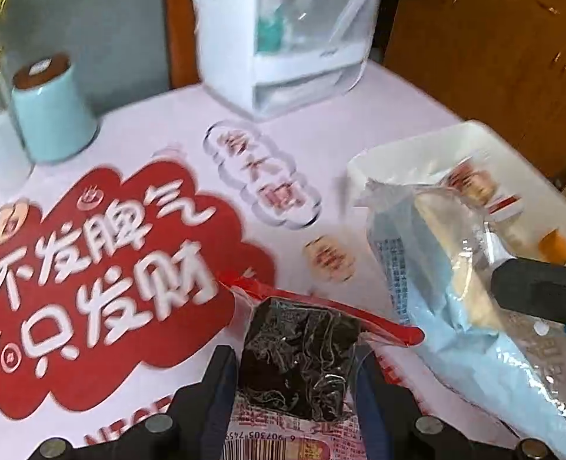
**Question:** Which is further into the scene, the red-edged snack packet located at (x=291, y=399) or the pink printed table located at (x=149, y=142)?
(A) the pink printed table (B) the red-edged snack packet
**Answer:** A

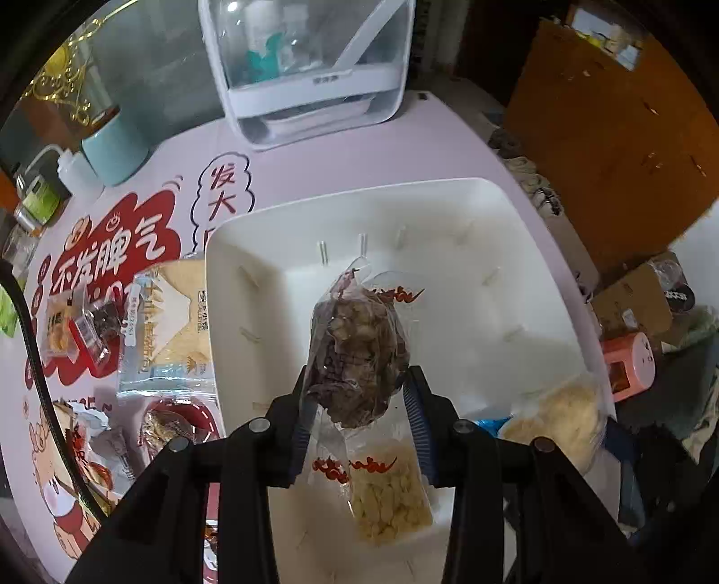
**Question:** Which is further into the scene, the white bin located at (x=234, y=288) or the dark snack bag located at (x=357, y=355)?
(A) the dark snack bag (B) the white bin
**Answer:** B

